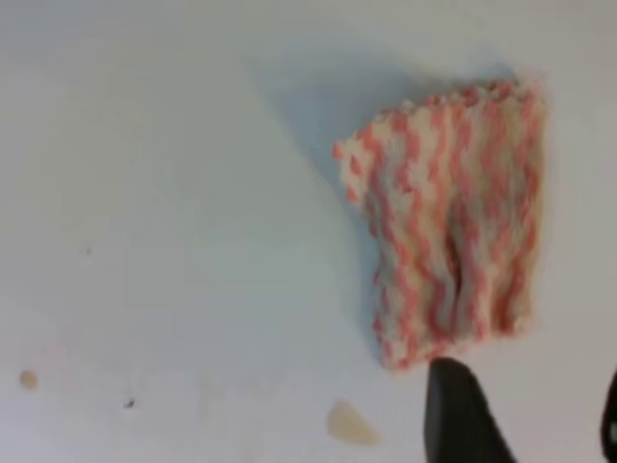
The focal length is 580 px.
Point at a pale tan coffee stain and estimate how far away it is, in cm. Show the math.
Pixel: (348, 426)
Edges: (330, 410), (366, 445)
Size in the image = √((366 − 330)² + (445 − 410)²) = 50 px
True size ≈ 2.4 cm
Depth = focal length × true size / size in the image = 580 × 2.4 / 50 = 27.8 cm
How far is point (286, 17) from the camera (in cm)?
27.4
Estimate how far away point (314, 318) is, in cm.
28.0
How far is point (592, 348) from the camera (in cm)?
27.1
